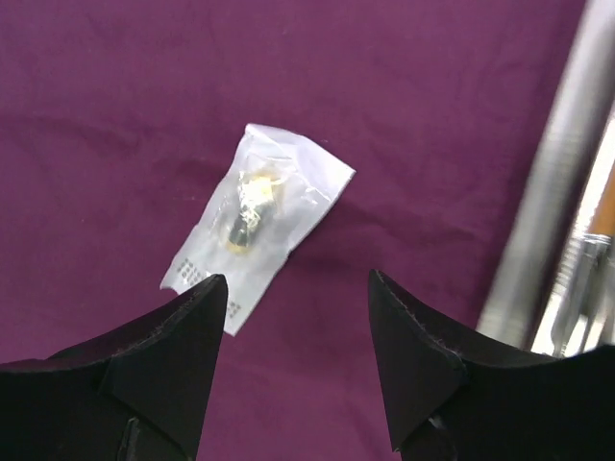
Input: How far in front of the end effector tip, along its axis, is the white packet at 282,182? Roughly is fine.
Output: 2 in
